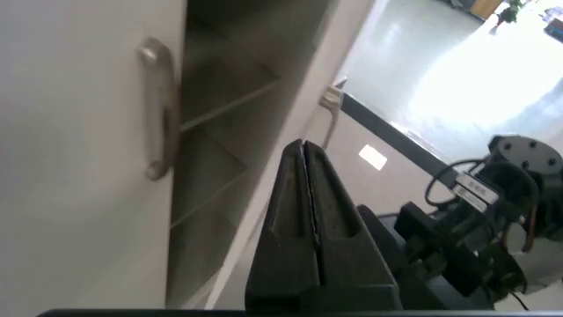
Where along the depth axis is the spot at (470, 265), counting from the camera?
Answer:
Roughly 31.2 cm.
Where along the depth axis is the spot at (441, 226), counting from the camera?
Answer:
Roughly 33.1 cm.
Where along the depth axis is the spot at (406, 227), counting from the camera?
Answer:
Roughly 35.4 cm.
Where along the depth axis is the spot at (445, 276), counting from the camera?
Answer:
Roughly 33.4 cm.
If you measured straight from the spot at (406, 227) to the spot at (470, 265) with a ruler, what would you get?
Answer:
Roughly 7.4 cm.
